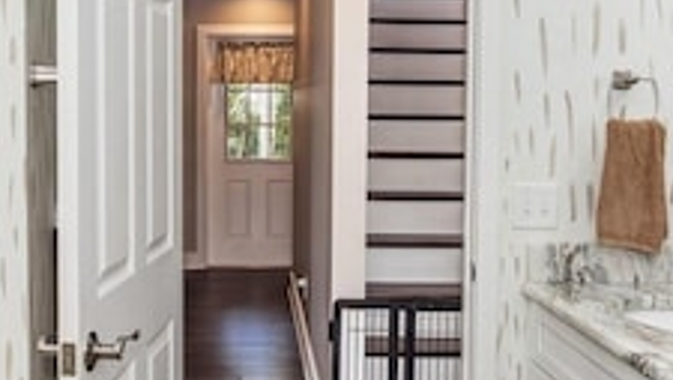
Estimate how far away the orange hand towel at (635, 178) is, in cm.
215.0
